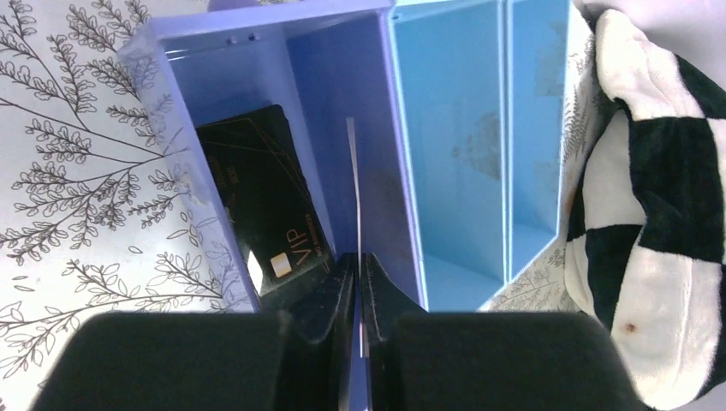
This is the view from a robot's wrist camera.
> I'd like the distance from the camera to the tray at (x=256, y=22). [m]
The camera sees the tray at (x=256, y=22) at a depth of 0.096m.
> please estimate depth for the black card at (x=264, y=205)
[m]
Looking through the camera, the black card at (x=264, y=205) is about 0.175m away.
> How far off is the spot at pixel (x=693, y=152) from whoever took this picture (m)?
The spot at pixel (x=693, y=152) has a depth from the camera of 0.363m.
> What's the depth to the thin card at (x=359, y=218) (m)?
The estimated depth of the thin card at (x=359, y=218) from the camera is 0.176m.
> depth from camera for the spot at pixel (x=405, y=228)
[m]
Along the camera's viewing axis, the spot at pixel (x=405, y=228) is 0.153m out.
> how far is the black card at (x=264, y=205) from the thin card at (x=359, y=218) in real life
[m]
The Euclidean distance from the thin card at (x=359, y=218) to the black card at (x=264, y=205) measures 0.045m.
> camera to the spot at pixel (x=115, y=87) distance pls
[m]
From the look of it, the spot at pixel (x=115, y=87) is 0.141m from the camera.
> what is distance between the spot at pixel (x=519, y=120) and the spot at pixel (x=115, y=87)
[m]
The straight-line distance between the spot at pixel (x=519, y=120) and the spot at pixel (x=115, y=87) is 0.227m.
